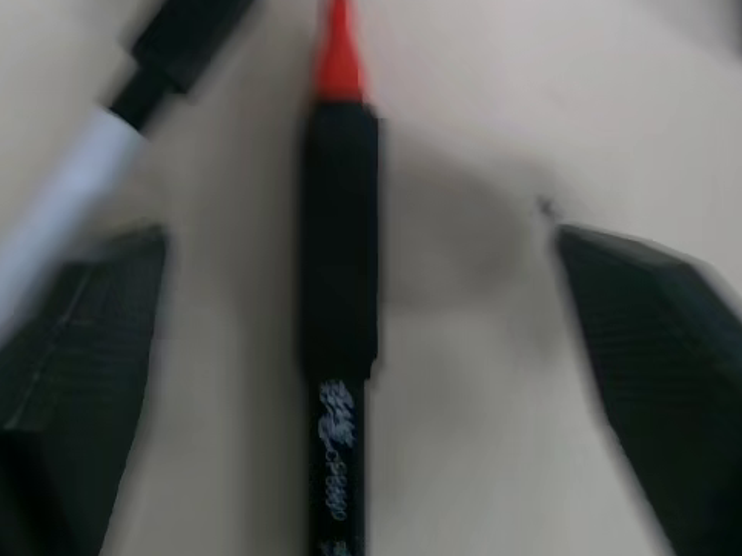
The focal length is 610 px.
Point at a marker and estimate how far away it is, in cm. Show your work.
Location: (341, 142)
Endpoints: (300, 256), (378, 258)
Size in the image = sqrt((378 - 300)^2 + (258 - 256)^2) = 78 px
Actual size: about 1.3 cm
Depth = focal length * actual size / size in the image = 610 * 1.3 / 78 = 10.2 cm
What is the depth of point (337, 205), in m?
0.10
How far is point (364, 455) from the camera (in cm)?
9.9
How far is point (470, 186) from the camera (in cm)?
11.5
